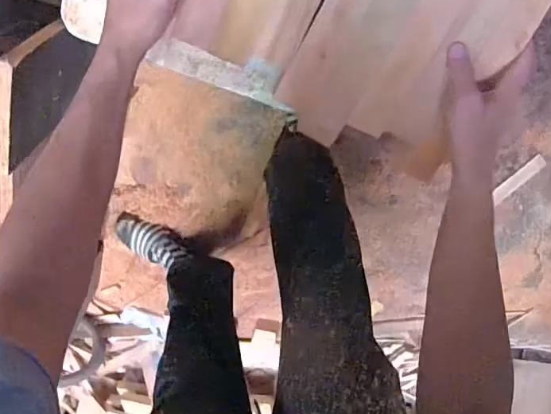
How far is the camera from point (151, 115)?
1.110m

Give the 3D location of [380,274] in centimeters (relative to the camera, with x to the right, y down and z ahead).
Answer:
(29.7, 19.2, 135.0)

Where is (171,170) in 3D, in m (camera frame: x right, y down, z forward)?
(-0.261, -0.090, 1.205)

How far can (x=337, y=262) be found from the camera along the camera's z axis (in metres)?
0.713

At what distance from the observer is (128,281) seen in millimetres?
1479

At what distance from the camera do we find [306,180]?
2.651 feet

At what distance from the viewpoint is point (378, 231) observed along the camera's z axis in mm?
1275

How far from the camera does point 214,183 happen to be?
1.213m

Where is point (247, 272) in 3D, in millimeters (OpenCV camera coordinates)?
(-80, 192, 1434)

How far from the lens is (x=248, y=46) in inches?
18.22

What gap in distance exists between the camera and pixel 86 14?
521 millimetres

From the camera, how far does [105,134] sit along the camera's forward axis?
385 millimetres
